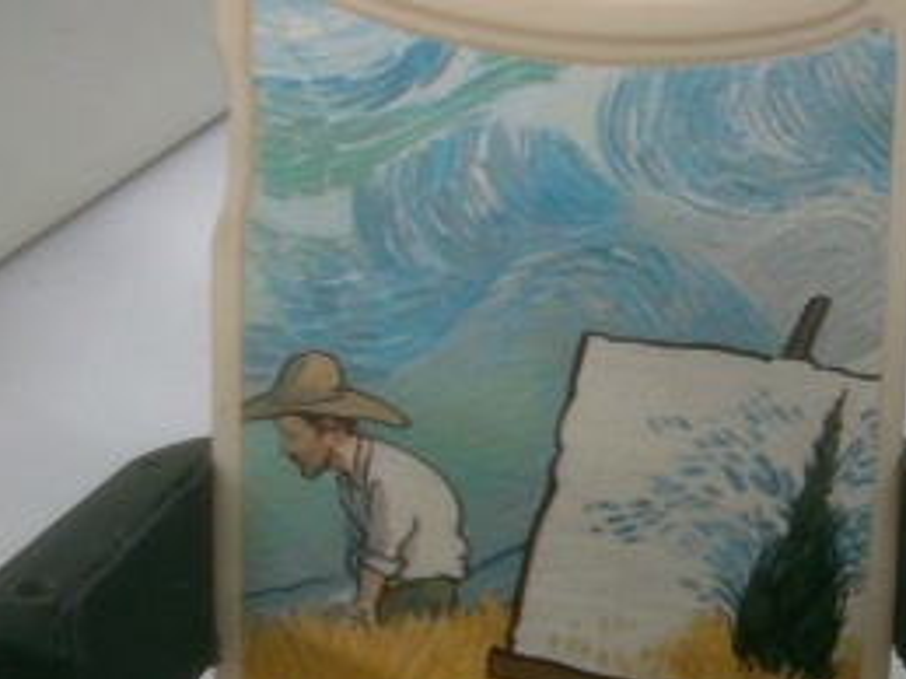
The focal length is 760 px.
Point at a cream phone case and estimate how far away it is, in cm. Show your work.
Location: (561, 253)
Edge pixels: (218, 420), (900, 420)
Size in pixels = 900 − 218 = 682 px
Real size ≈ 6.9 cm
Distance from the camera = focal length × real size / size in pixels = 760 × 6.9 / 682 = 7.7 cm
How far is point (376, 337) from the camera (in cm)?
7.5
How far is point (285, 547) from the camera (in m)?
0.078
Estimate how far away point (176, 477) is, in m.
0.074
